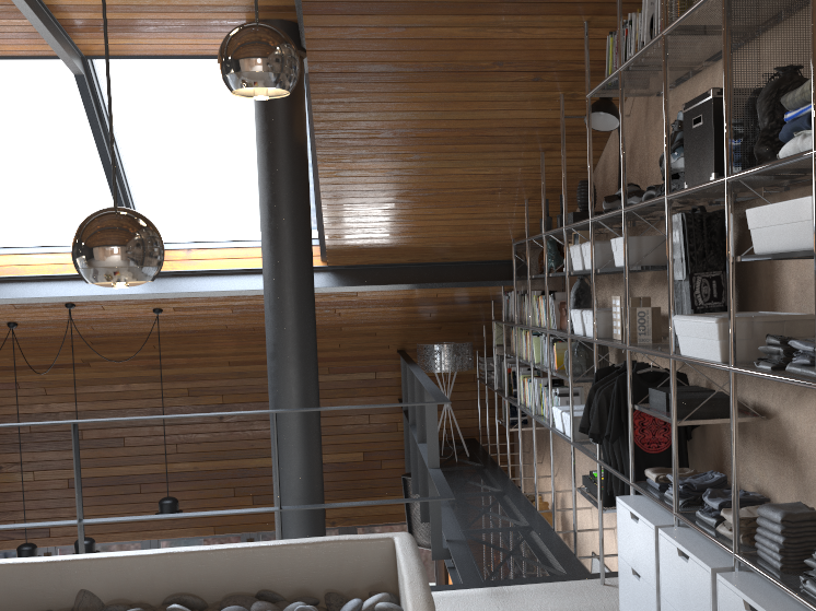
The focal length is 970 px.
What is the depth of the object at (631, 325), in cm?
430.7
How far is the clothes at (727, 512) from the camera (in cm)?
339.0
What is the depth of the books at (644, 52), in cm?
415.2
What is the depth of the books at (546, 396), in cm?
637.0
